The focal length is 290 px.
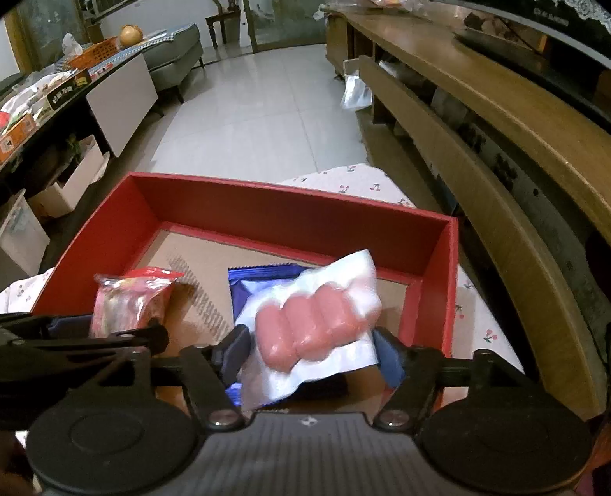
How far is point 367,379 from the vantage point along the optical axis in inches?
6.85

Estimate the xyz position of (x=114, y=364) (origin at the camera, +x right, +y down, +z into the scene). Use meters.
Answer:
(-0.057, 0.033, 0.067)

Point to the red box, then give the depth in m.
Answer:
[287,212], 0.210 m

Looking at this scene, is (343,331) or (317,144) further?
(317,144)

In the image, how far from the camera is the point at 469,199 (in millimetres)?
265

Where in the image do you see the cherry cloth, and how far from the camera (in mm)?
(357, 185), 296 mm

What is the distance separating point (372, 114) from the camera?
2.182 ft

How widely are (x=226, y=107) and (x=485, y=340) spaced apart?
4.380 ft

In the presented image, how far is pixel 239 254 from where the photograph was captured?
0.250 metres

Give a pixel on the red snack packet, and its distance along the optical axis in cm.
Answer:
[127,302], 16.1 cm

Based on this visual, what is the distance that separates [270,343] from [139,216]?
0.718 ft

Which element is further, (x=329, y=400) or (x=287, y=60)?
(x=287, y=60)

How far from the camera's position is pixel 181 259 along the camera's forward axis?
25.4 cm

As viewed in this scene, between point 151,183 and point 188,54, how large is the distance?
5.430 ft

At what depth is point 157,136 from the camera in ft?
3.614

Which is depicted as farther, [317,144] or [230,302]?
[317,144]

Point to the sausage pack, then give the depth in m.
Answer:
(318, 325), 0.121 m

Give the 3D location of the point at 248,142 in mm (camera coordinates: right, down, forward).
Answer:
(-197, -366, 941)

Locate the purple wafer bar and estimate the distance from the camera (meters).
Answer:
(263, 278), 0.213 meters

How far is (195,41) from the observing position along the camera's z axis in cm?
148.7

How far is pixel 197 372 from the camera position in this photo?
0.074 m

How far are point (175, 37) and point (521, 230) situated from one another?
63.80 inches
